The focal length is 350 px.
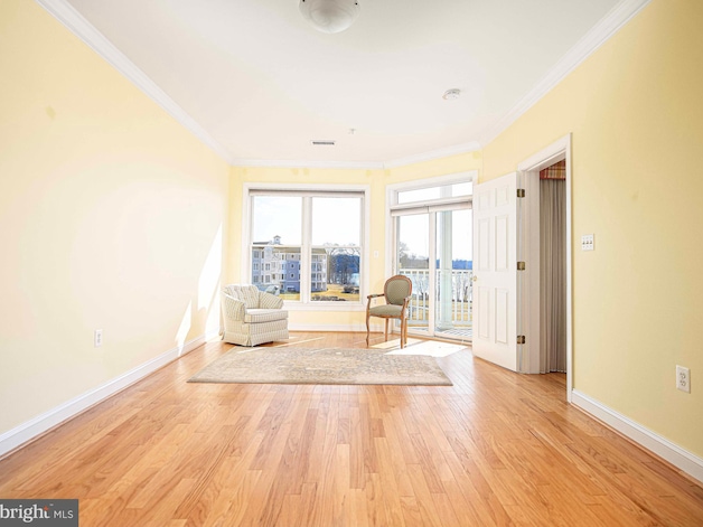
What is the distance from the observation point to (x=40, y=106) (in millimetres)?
2159

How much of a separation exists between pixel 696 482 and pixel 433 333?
11.9ft

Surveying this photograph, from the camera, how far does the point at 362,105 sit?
12.2 ft

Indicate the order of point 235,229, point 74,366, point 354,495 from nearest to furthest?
point 354,495, point 74,366, point 235,229

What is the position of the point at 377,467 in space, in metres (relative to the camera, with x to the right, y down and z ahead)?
(0.14, 1.04, 1.81)

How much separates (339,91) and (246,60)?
0.90 metres

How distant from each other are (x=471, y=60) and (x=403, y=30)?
0.72 meters

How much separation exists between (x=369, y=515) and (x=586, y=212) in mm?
2521

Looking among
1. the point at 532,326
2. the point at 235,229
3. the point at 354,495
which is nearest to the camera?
the point at 354,495

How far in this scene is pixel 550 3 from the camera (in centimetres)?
224

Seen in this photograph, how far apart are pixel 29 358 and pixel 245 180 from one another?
413 cm

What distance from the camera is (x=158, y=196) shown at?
3536 mm

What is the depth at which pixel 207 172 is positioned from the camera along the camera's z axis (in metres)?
4.82

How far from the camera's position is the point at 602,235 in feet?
8.16

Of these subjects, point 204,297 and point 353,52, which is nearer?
point 353,52

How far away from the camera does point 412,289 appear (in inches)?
215

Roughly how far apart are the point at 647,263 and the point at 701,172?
1.82ft

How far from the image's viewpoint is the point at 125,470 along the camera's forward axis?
176cm

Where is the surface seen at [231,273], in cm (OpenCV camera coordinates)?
(-194, 16, 572)

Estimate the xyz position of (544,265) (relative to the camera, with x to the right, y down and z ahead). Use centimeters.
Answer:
(207, 2, 380)

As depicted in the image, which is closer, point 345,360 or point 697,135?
point 697,135

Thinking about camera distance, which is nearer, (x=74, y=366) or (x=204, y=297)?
(x=74, y=366)

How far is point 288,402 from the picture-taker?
271 centimetres
